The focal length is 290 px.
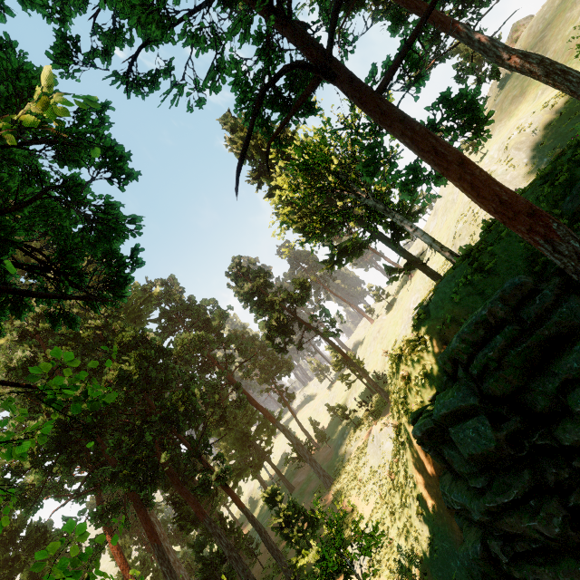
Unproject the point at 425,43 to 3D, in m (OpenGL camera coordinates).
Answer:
(11.12, 20.28, -23.81)

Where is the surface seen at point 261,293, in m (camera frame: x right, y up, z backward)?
(-3.31, -0.37, -33.62)

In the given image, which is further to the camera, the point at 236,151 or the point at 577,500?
the point at 236,151

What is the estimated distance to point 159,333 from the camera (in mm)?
39219

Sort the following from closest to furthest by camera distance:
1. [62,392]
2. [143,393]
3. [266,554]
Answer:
1. [62,392]
2. [143,393]
3. [266,554]

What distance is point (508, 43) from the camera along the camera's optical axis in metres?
55.0

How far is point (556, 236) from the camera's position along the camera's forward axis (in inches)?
221

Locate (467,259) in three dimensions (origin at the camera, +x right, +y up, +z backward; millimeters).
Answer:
(7035, 1206, -11516)

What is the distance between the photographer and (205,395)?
86.6 ft

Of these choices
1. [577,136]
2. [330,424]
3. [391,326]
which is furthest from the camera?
[330,424]

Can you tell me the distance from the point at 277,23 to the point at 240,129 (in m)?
24.6

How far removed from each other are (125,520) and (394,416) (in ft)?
67.5

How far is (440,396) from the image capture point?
940cm

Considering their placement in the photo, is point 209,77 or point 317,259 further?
point 317,259

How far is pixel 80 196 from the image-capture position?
10.7 meters

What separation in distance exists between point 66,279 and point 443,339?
49.9 ft

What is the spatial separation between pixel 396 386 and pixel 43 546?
126 ft

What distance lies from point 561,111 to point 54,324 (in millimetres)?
39374

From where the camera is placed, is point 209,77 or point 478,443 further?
point 478,443

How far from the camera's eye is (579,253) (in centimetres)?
544

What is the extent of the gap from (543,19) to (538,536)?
6891cm

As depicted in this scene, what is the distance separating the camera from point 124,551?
4278 cm

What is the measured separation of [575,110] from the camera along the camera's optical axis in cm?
2381
